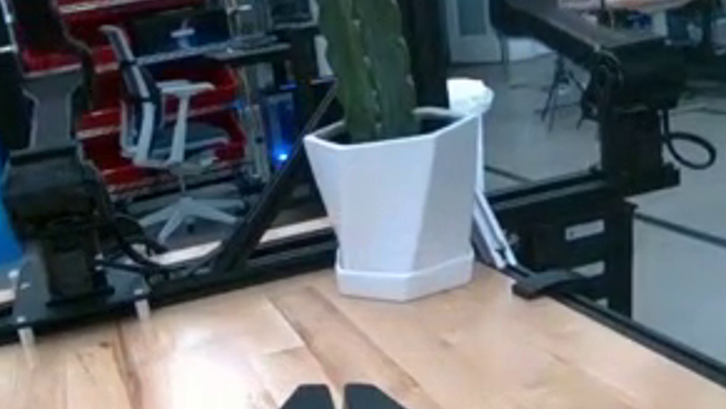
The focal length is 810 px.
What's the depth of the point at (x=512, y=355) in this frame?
0.562 metres
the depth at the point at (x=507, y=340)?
0.586 metres
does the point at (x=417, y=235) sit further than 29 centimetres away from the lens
yes
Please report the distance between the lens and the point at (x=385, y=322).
0.641 metres
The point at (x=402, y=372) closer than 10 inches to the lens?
no
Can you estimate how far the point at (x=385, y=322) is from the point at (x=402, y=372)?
0.091 metres
